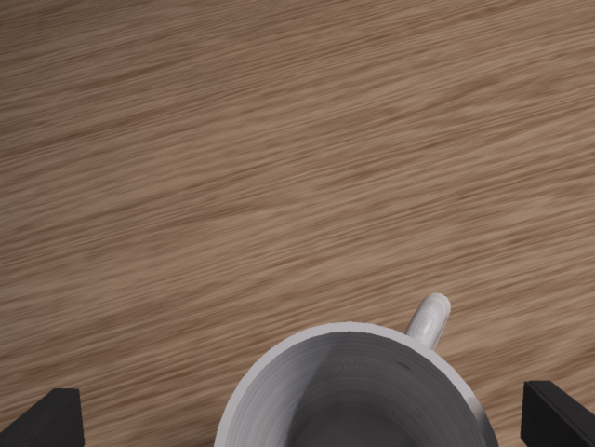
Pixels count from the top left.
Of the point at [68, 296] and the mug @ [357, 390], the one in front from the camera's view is the mug @ [357, 390].
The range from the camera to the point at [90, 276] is 11.1 inches.
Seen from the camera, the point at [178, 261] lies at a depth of 11.0 inches.
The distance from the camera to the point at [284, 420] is 6.6 inches.
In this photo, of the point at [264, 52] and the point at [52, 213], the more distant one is the point at [264, 52].
